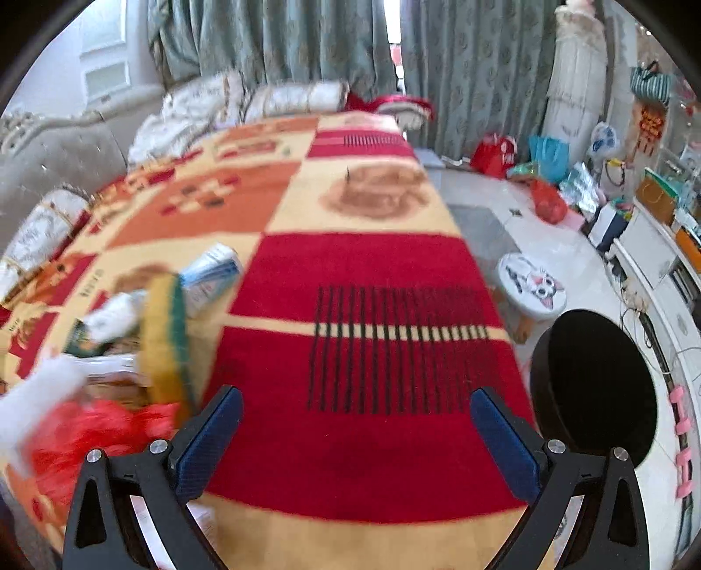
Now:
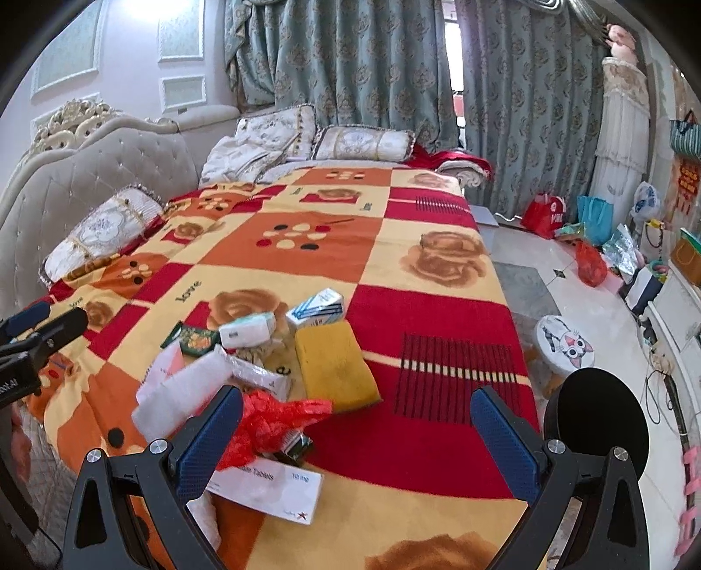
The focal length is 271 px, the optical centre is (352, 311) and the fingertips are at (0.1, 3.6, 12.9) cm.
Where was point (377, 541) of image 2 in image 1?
out of view
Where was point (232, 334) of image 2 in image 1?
[100, 324]
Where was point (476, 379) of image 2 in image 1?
[429, 340]
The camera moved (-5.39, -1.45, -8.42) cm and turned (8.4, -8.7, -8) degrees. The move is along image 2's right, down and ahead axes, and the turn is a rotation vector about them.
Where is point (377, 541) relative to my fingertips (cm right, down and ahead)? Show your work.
In image 1: out of view, so can't triangulate
Depth ≈ 15.3 cm
Right of the camera ≈ 1.9 cm
Down from the camera ≈ 17.7 cm
From the fingertips = (right, down, depth) − fingertips = (1.9, 17.7, 15.3) − (0.1, 3.6, 12.9) = (1.8, 14.1, 2.4) cm
Between the fingers? no
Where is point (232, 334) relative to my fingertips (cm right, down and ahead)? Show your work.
In image 1: (100, 324)
Lens distortion: too large to triangulate
Depth ≈ 24.9 cm
Right of the camera ≈ -11.9 cm
Down from the camera ≈ 2.2 cm
From the fingertips = (right, down, depth) − fingertips = (-11.9, 2.2, 24.9) − (0.1, 3.6, 12.9) = (-12.0, -1.4, 12.0) cm
Between the fingers? no
